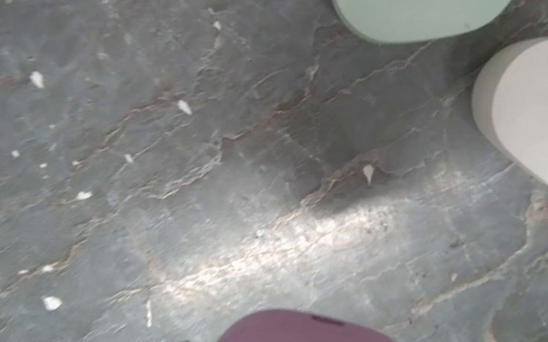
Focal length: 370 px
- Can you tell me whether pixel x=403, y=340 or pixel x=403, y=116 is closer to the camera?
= pixel x=403, y=116
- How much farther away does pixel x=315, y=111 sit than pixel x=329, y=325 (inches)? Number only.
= 2.3
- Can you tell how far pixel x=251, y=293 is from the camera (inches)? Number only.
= 6.9
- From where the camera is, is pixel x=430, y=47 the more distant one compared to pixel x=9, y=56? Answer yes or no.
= no
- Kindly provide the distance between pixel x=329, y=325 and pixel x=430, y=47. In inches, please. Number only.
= 4.0
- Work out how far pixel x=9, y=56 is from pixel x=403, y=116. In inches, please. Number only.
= 6.2
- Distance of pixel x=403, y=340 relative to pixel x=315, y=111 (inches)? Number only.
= 4.4
